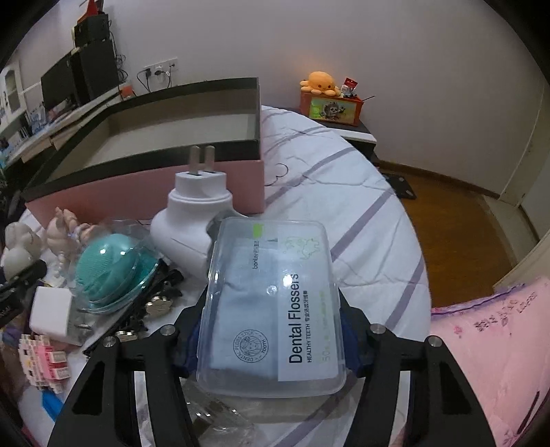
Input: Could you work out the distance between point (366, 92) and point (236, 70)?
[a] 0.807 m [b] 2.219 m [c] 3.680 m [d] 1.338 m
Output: a
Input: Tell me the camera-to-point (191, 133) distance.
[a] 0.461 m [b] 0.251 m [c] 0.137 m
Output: b
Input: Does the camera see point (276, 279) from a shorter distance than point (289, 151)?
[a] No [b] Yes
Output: b
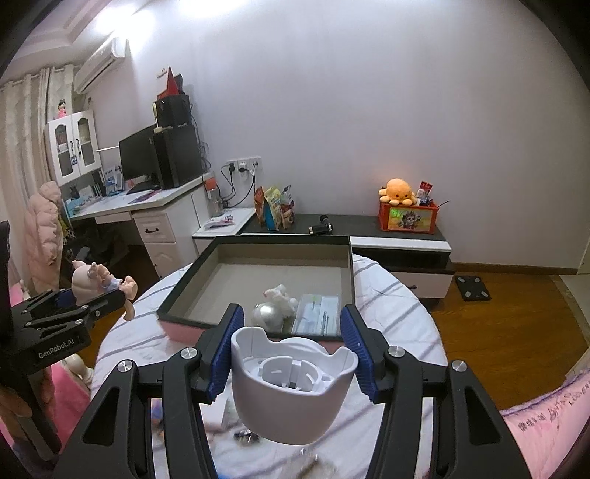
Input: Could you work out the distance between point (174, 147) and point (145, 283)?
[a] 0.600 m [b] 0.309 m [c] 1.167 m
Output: c
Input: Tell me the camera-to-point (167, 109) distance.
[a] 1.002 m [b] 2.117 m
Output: a
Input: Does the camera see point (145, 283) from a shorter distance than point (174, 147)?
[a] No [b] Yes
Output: a
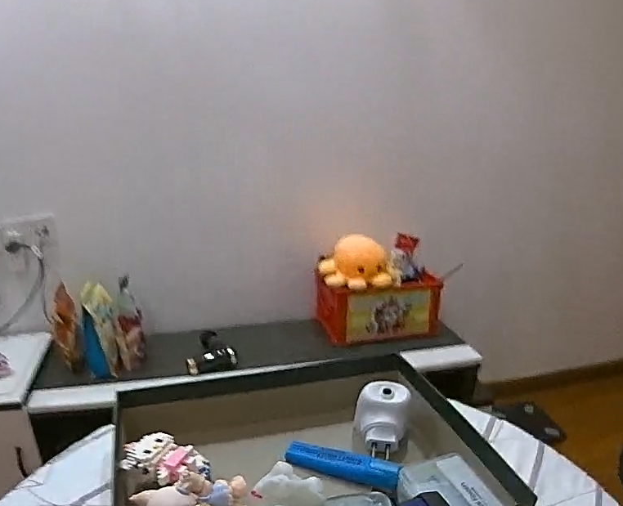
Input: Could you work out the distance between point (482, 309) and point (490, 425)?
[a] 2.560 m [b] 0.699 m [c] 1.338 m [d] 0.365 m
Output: c
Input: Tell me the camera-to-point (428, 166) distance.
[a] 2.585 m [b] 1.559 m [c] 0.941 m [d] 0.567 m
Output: b
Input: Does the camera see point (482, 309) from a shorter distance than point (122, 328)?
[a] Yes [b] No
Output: b
